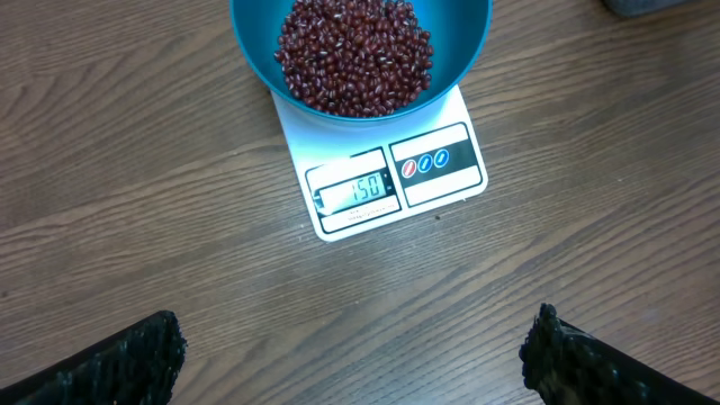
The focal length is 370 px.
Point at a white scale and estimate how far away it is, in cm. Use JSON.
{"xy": [384, 170], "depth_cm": 30.3}
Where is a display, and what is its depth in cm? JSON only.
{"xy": [361, 190], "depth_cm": 30.3}
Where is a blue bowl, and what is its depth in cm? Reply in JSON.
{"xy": [456, 18], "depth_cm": 27.1}
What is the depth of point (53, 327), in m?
0.30
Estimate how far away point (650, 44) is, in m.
0.34
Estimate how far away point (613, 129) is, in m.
0.33
